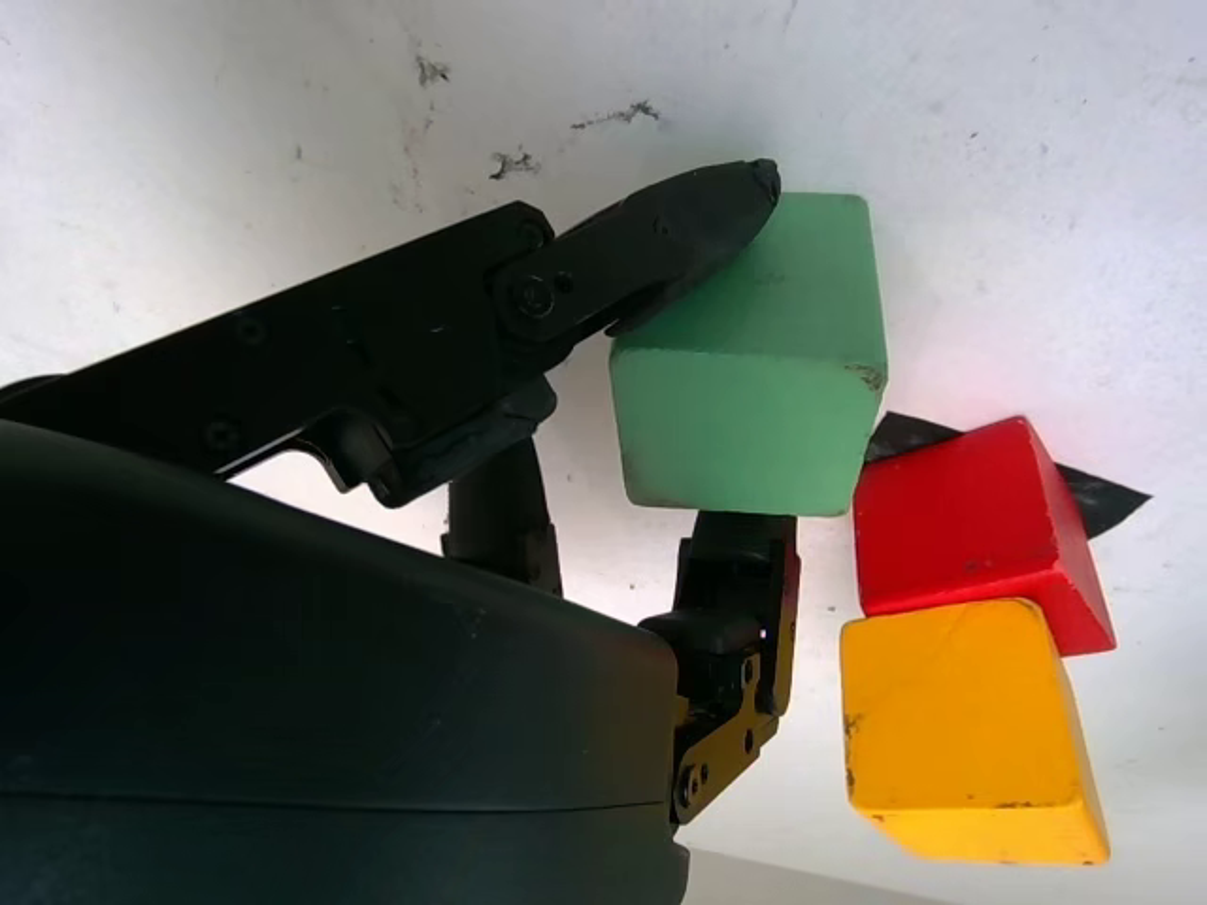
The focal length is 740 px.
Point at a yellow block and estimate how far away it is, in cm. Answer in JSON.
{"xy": [966, 749], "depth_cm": 15.8}
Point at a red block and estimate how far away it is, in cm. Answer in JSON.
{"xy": [970, 517], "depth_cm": 18.3}
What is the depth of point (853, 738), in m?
0.173
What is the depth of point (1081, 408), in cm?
18.7
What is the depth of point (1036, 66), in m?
0.127
